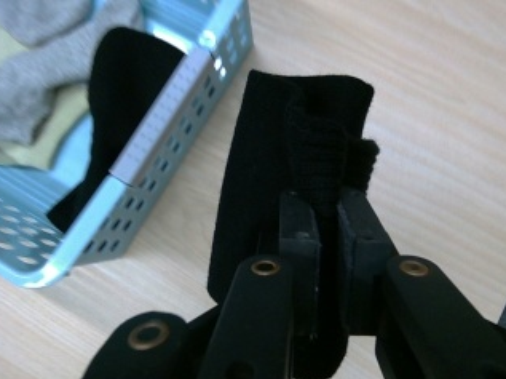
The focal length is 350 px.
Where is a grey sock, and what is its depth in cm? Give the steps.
Pixel: (35, 19)
Edge pixels: (0, 23), (79, 23)
Size in pixels = 79 - 0 = 79 px
True size ≈ 5.8 cm
Distance from the camera = focal length * true size / size in pixels = 350 * 5.8 / 79 = 25.7 cm
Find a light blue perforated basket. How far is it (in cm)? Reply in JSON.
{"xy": [5, 234], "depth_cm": 18.9}
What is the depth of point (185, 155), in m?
0.253
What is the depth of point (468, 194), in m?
0.247
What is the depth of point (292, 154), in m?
0.097
